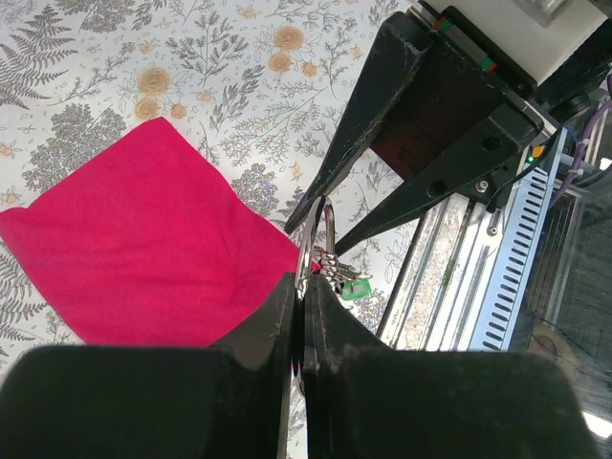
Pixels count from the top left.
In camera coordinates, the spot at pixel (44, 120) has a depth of 17.4 in.
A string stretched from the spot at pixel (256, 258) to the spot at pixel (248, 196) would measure 3.2 in.
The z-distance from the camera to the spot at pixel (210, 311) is 14.6 in.
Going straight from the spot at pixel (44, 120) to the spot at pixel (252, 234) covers 11.7 in.
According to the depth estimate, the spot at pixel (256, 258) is 15.2 in from the camera.
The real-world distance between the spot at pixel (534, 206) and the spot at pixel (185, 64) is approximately 18.2 in.
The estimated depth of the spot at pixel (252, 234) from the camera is 15.4 in.
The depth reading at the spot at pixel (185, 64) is 18.5 in.
